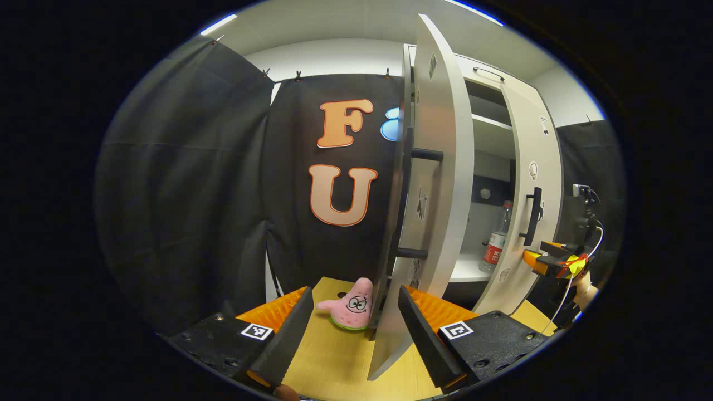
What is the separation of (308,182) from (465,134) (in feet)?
2.512

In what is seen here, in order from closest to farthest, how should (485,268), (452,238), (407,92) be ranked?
(452,238) < (407,92) < (485,268)

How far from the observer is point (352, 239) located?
802 mm

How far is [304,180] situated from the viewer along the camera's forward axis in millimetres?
806

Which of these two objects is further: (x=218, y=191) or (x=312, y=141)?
(x=312, y=141)

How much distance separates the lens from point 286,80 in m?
0.823

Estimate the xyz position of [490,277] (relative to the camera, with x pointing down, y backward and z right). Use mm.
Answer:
(224, -336, 363)

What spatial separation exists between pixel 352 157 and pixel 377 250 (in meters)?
0.493

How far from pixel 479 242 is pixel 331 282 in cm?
70.9

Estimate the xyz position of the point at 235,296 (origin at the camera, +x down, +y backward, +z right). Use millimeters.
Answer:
(475, -562, -536)

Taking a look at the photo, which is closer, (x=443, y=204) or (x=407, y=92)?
(x=443, y=204)

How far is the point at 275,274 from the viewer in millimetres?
804

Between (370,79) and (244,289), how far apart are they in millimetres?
1386

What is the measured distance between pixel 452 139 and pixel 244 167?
0.784m

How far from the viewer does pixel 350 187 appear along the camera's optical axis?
30.48 inches

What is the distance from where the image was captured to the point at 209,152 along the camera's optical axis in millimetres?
476

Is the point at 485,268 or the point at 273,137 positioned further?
the point at 273,137

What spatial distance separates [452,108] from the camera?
10.4cm

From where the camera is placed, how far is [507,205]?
0.340m

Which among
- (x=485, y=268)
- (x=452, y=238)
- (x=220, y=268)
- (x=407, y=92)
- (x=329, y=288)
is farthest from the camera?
(x=329, y=288)

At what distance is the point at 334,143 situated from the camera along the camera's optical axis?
77.3 cm

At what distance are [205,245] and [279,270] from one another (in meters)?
0.436

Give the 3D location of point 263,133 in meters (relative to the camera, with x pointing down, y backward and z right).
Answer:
(-0.394, -0.742, -0.456)
